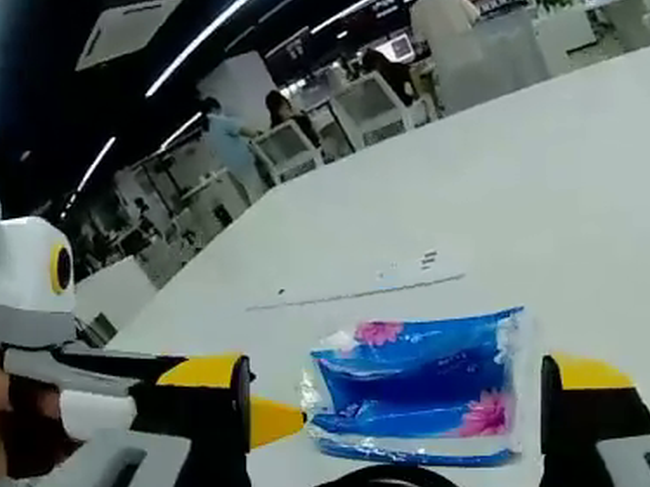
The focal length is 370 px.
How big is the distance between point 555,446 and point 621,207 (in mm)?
259

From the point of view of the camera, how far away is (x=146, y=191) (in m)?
5.21

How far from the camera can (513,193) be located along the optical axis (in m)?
0.34

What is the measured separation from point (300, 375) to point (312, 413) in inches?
2.78

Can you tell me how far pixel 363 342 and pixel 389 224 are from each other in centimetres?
22.0

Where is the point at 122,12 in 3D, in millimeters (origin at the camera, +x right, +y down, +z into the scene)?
(-1806, -1792, 2267)

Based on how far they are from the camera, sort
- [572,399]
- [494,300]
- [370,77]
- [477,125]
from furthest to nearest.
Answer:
[370,77]
[477,125]
[494,300]
[572,399]

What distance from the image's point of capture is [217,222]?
4902 millimetres

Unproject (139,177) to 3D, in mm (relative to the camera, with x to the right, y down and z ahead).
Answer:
(-2975, -927, 5218)

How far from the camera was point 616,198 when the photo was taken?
0.763ft

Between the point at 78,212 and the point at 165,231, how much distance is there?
152.1cm

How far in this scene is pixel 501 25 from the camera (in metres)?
1.08

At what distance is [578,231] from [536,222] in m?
0.05

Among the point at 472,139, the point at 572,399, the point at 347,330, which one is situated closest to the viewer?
the point at 572,399

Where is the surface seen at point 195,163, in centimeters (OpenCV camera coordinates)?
(-198.4, -113.0, 518.7)

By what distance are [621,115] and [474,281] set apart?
0.32 metres

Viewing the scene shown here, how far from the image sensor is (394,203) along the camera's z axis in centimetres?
50.0

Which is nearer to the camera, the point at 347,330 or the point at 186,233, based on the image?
the point at 347,330

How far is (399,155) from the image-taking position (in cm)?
71.6

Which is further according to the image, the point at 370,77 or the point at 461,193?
the point at 370,77

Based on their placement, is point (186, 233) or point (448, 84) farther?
point (186, 233)

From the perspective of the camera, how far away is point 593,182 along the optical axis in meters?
0.27

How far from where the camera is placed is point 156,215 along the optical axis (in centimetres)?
509.3
